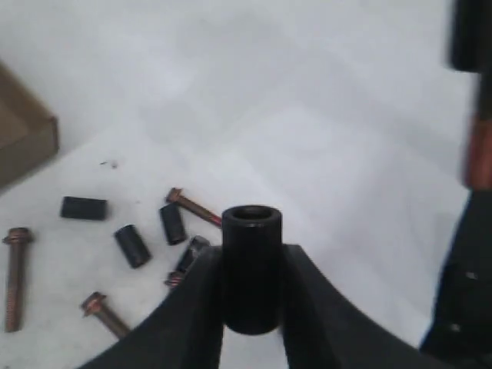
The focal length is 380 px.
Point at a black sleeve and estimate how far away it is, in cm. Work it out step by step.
Pixel: (253, 231)
Opposite edges: (252, 205), (252, 334)
Size in the image = 334 − 205 = 129 px
Physical size ≈ 3.7 cm
Distance from the camera = focal length × physical size ÷ size in the image = 380 × 3.7 ÷ 129 = 10.9 cm
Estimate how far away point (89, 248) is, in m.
0.32
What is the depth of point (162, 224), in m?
0.35
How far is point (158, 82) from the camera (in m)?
0.43
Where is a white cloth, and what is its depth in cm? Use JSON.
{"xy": [323, 115], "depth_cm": 49.4}
